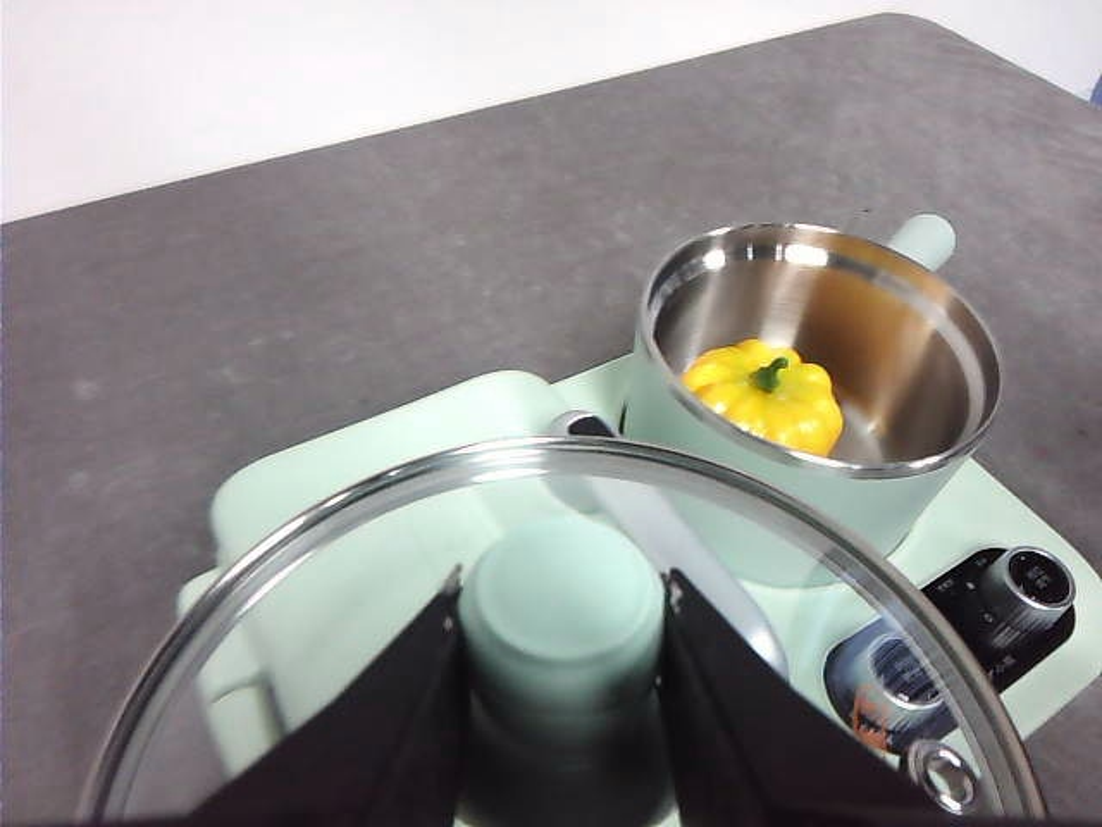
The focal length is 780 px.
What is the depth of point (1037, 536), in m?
0.390
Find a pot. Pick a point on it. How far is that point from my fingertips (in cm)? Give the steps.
Where the fingertips would meet: at (570, 602), depth ≈ 12.3 cm
Pot: at (737, 481), depth ≈ 17.1 cm
Ahead = object depth - fingertip depth = 17.1 - 12.3 = 4.8 cm
Right of the fingertips ≈ 3.7 cm
Down from the fingertips ≈ -1.5 cm
Total distance = sqrt(ahead^2 + right^2 + down^2) = sqrt(4.8^2 + 3.7^2 + (-1.5)^2) = 6.2 cm
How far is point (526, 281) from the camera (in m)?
0.577
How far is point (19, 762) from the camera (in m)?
0.337
